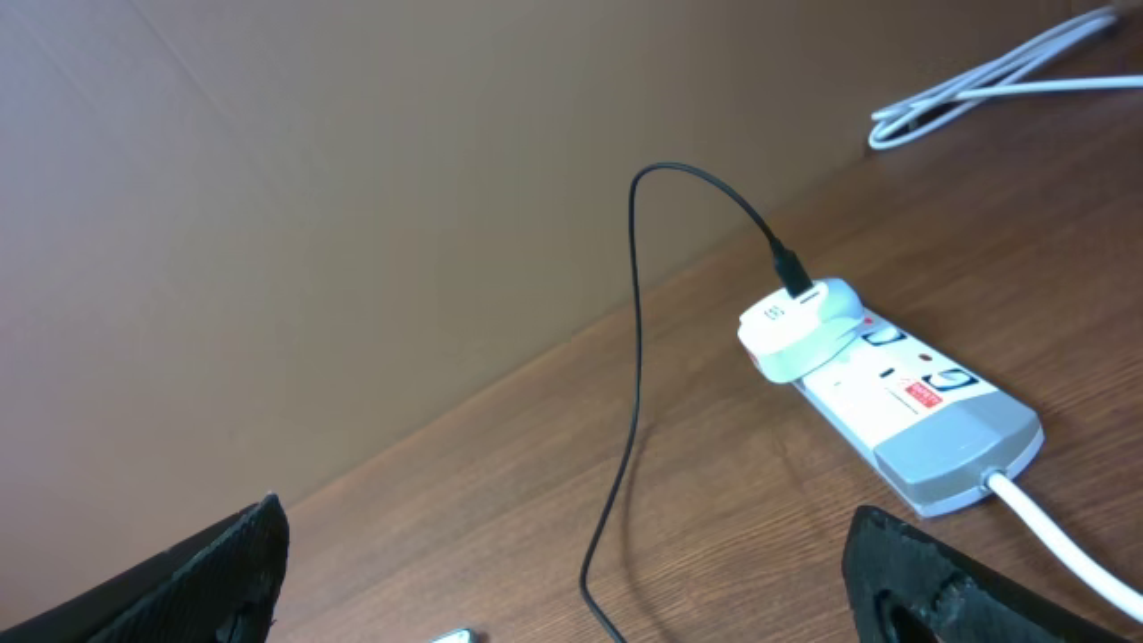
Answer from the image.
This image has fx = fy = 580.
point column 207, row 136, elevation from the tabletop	36.7 centimeters
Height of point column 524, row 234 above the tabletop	12.1 centimeters
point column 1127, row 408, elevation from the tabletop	0.0 centimeters
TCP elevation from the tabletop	18.6 centimeters
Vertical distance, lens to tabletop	24.6 centimeters
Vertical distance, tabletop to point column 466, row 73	27.7 centimeters
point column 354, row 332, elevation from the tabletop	13.4 centimeters
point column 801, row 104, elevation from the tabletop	7.8 centimeters
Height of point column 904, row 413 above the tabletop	2.6 centimeters
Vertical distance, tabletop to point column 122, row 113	42.3 centimeters
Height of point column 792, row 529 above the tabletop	0.0 centimeters
